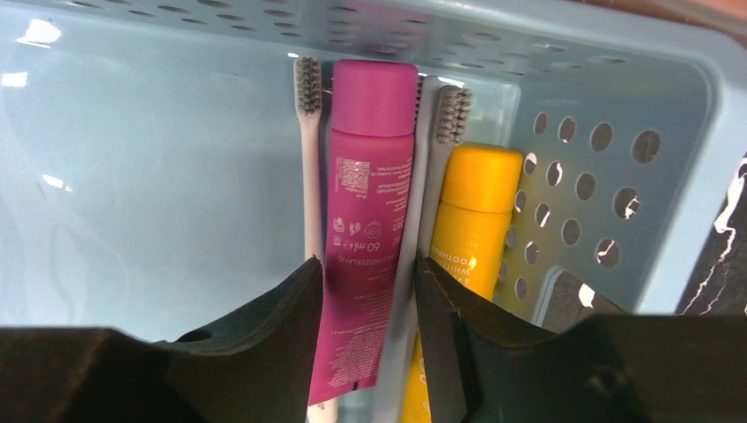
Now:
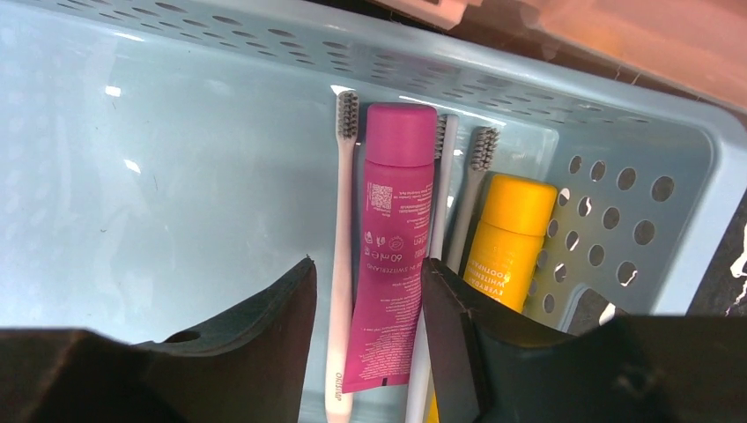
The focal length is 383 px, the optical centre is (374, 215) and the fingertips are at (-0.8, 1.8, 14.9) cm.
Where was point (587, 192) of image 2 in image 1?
[556, 156]
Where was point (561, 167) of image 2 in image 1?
[525, 129]
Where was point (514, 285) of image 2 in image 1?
[481, 271]
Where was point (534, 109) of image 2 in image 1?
[485, 59]
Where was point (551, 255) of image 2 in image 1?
[520, 231]
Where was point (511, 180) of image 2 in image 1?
[471, 149]
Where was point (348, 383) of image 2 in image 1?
[316, 392]
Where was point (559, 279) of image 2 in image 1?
[531, 260]
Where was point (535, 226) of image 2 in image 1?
[500, 201]
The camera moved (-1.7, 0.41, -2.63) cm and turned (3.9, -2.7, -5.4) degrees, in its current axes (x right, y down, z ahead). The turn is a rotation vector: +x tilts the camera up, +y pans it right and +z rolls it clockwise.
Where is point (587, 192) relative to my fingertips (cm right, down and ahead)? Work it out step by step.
In image 1: (556, 156)
Lens distortion: small
With the camera's turn undone = (556, 156) rotated by (-3.9, 2.7, 5.4) degrees = (581, 200)
Disparity in y = 200 - 192 = 8 px, too small to triangulate
Estimated depth ≈ 15.1 cm
Right of the camera = (x - centre x) * depth / focal length = (587 - 374) * 15.1 / 383 = 8.4 cm
Down from the camera = (y - centre y) * depth / focal length = (192 - 215) * 15.1 / 383 = -0.9 cm
Offset = (right, down, depth) - fingertips = (8.4, -0.9, 15.1) - (-0.8, 1.8, 14.9) = (9.2, -2.7, 0.2) cm
If I closed now, would that point be between the fingertips? no
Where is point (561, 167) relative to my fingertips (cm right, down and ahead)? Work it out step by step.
In image 1: (525, 129)
Lens distortion: small, but the point shifts too little to triangulate reliably
Estimated depth ≈ 17.1 cm
Right of the camera = (x - centre x) * depth / focal length = (561 - 374) * 17.1 / 383 = 8.3 cm
Down from the camera = (y - centre y) * depth / focal length = (167 - 215) * 17.1 / 383 = -2.1 cm
Offset = (right, down, depth) - fingertips = (8.3, -2.1, 17.1) - (-0.8, 1.8, 14.9) = (9.1, -3.9, 2.2) cm
If I closed now, would that point be between the fingertips? no
